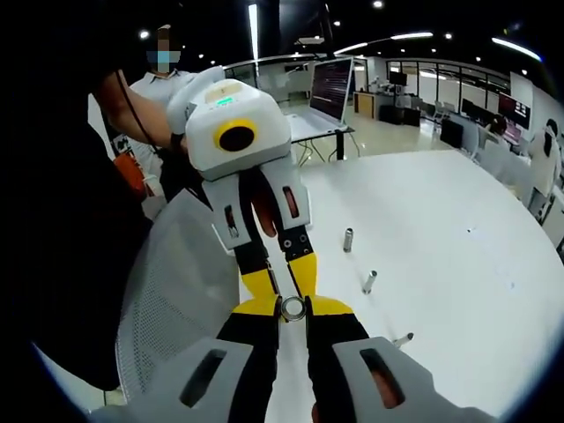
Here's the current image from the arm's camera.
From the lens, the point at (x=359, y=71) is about 420 centimeters away.
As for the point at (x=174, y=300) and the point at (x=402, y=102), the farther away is the point at (x=402, y=102).
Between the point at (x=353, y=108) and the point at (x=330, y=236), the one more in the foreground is the point at (x=330, y=236).
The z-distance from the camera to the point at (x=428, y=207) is 42 centimeters.
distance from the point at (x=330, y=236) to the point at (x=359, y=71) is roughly 623 centimeters
